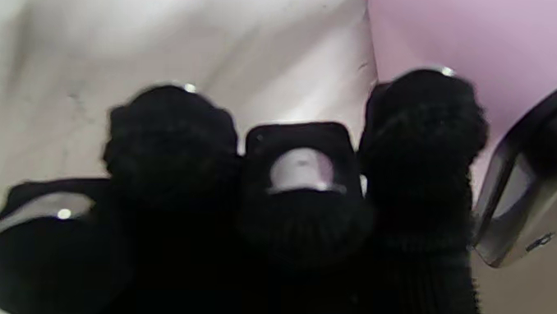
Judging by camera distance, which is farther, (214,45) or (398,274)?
(214,45)

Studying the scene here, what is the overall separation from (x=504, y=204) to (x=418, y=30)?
0.051 m

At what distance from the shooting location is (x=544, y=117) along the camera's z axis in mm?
94

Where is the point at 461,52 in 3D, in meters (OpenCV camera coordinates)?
(0.045, -0.026, 0.108)

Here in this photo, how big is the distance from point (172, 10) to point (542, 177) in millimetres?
93

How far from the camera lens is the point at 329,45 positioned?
0.143 metres

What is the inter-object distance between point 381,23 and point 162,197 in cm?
8.7

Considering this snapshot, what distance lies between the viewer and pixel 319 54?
145 mm

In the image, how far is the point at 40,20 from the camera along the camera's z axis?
95 mm

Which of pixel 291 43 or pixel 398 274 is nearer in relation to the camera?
pixel 398 274

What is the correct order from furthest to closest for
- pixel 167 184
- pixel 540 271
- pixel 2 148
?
1. pixel 540 271
2. pixel 2 148
3. pixel 167 184

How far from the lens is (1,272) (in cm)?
7.1

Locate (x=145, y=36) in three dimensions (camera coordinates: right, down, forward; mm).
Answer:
(-32, -29, 109)

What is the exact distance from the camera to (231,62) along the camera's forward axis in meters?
0.130

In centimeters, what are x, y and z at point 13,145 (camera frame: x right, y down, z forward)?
(-6.8, -0.3, 11.8)

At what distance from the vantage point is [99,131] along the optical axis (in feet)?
0.418

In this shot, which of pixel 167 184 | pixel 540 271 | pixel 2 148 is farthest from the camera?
pixel 540 271

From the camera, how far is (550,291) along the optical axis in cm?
38.6

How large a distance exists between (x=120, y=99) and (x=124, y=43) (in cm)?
1.9

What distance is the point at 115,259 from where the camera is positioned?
77 mm

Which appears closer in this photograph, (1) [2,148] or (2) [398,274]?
(2) [398,274]

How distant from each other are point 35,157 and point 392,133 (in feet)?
0.316

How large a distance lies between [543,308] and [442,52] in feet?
1.187
